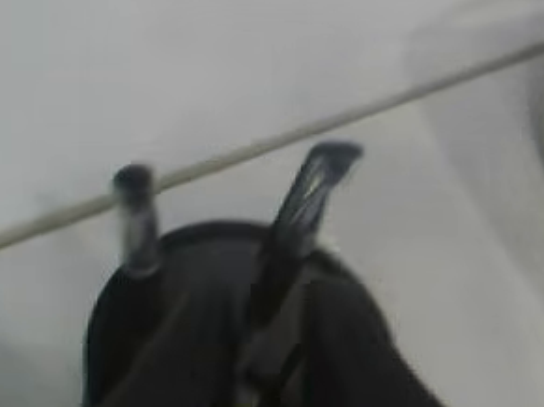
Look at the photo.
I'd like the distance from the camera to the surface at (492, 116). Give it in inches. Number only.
17.3

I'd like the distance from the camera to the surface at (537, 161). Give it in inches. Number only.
17.0

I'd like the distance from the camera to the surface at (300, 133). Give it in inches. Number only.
16.1

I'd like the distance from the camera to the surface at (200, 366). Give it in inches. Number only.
3.8

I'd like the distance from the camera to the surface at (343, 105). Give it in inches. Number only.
16.6

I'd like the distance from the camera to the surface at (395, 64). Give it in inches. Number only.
17.4

